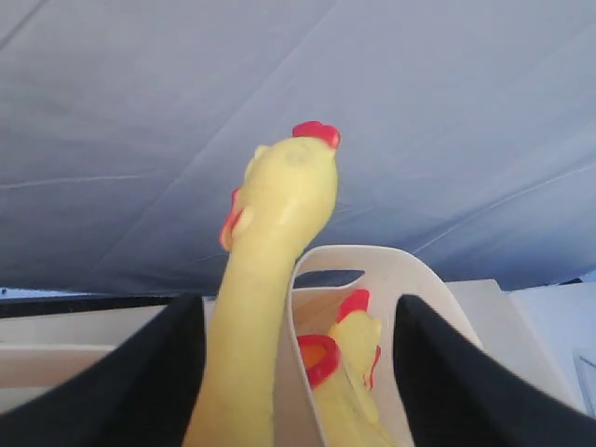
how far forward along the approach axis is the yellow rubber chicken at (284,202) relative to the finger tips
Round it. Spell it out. Eight centimetres
